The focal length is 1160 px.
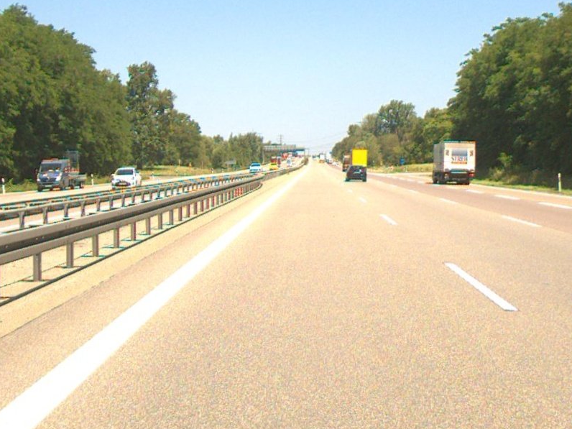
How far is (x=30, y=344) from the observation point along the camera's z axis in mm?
9991

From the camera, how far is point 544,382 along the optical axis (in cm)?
832

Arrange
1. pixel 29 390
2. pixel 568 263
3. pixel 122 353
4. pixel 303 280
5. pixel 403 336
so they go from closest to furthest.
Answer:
pixel 29 390 < pixel 122 353 < pixel 403 336 < pixel 303 280 < pixel 568 263

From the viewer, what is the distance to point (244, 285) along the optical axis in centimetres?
1472

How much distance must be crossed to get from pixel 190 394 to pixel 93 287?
701 centimetres

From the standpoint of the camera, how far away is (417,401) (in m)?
7.69

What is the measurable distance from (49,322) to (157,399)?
3.92 metres

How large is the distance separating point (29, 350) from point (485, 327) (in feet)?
13.9

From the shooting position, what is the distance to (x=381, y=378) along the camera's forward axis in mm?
8388

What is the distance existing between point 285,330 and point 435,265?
7.15 metres

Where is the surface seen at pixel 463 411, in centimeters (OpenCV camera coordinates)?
(112, 118, 732)

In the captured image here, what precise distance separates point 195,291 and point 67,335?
376 cm

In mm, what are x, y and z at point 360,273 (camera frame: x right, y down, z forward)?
(1058, 793, 16419)

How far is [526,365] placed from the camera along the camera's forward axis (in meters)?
8.95

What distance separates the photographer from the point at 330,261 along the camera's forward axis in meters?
18.1

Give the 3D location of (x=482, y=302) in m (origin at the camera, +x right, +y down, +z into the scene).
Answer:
(2.21, 0.94, 12.99)

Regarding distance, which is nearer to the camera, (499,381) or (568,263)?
(499,381)

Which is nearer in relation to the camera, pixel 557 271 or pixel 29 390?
pixel 29 390

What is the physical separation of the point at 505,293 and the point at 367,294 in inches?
66.9

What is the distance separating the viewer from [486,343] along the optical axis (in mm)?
10056

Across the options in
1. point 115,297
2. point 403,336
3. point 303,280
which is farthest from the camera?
point 303,280

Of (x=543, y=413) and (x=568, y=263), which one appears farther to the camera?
(x=568, y=263)

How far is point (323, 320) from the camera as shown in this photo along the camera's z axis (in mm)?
11503
